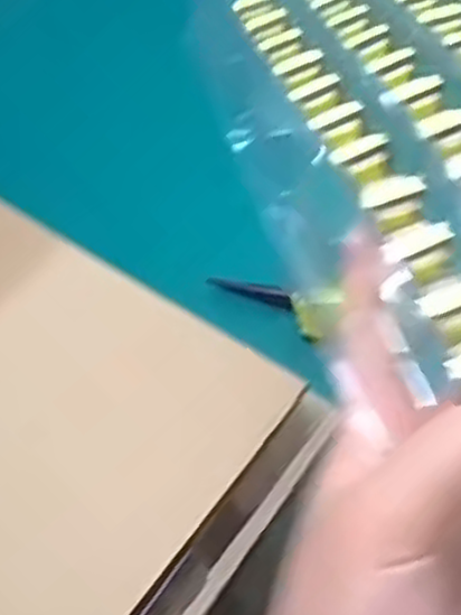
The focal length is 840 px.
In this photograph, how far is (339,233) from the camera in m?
0.264

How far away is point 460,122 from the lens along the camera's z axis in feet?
0.921

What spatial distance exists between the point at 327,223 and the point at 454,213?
4.1cm

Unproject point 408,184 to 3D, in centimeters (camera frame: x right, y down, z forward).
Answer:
(5.8, -4.0, 26.5)

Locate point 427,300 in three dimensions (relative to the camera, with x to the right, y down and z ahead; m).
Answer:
(0.058, -0.002, 0.240)

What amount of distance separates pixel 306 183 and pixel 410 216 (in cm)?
3.6

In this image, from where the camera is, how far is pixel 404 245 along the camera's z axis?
0.250m

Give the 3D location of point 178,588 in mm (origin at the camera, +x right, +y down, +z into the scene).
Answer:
(-20, 114, 342)

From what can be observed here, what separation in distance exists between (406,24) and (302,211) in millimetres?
107

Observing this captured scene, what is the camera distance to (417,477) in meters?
0.189

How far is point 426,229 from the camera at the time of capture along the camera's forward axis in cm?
25.4

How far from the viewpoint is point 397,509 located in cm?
18.8

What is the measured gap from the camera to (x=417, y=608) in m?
0.186

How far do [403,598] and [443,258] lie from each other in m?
0.106

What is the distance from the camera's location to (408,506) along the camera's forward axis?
0.616ft

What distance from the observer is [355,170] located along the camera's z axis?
0.276 metres
